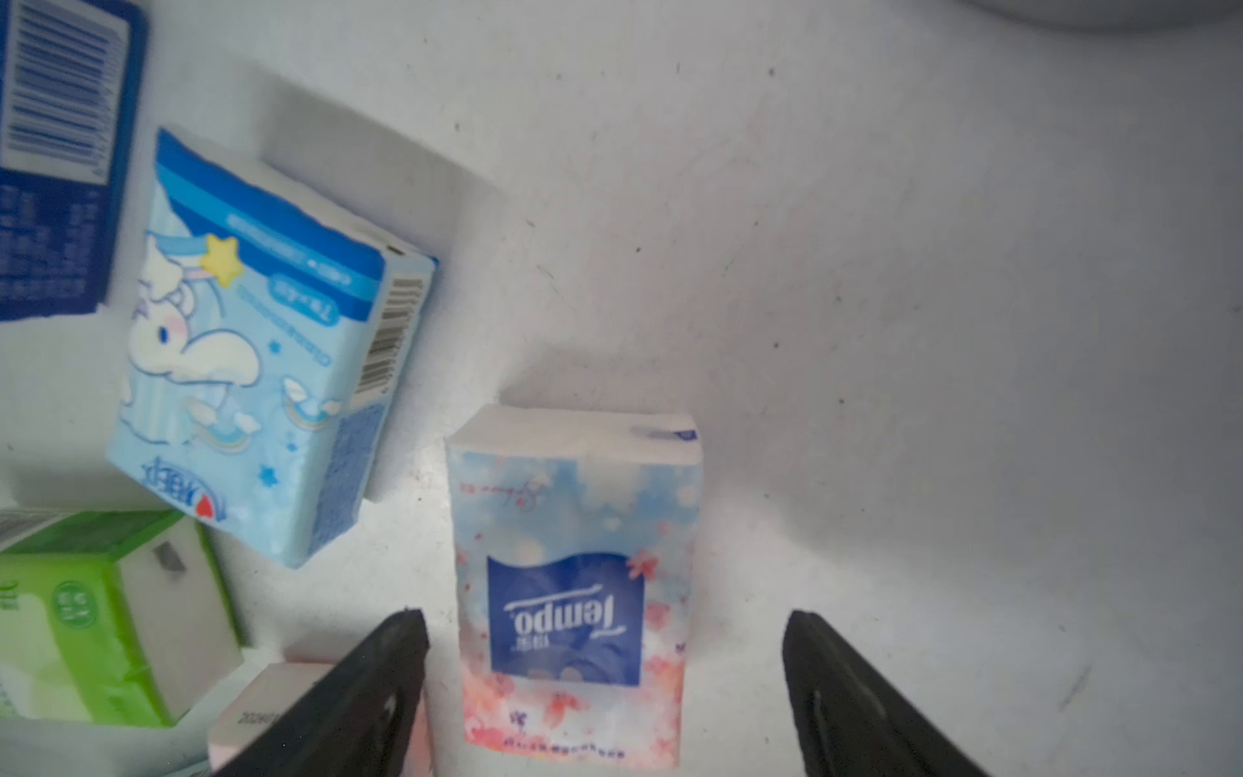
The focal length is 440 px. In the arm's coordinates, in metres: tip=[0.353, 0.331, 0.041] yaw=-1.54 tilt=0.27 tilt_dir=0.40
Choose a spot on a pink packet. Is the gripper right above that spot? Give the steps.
Pink packet: pixel (571, 578)
Where the gripper would land: (607, 637)
Offset right in the image ≈ -0.008 m
Offset up in the image ≈ 0.014 m
Image right, in the arm's axes = (cos(yaw), sin(yaw)) = (cos(-1.54), sin(-1.54)) = (0.031, -1.000)
Image up, in the arm's axes = (-sin(yaw), cos(yaw)) = (1.000, 0.031)
Move = offset right * image right + offset up * image up = -0.008 * (0.031, -1.000) + 0.014 * (1.000, 0.031) = (0.014, 0.008) m
Goal = tip + move = (0.353, 0.331) + (0.014, 0.008) = (0.367, 0.339) m
Length of the move = sqrt(0.014^2 + 0.008^2) = 0.016 m
Lined up (within 0.02 m)? 0.016 < 0.02, so yes
